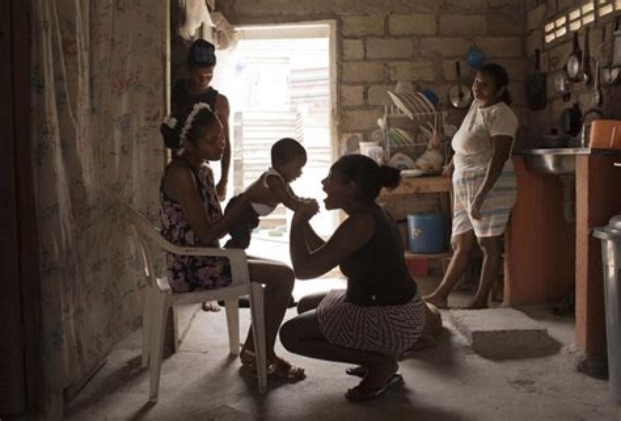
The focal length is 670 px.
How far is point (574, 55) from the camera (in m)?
4.477
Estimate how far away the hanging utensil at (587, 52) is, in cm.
433.2
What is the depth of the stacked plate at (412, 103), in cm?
537.1
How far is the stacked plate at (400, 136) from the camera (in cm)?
539.1
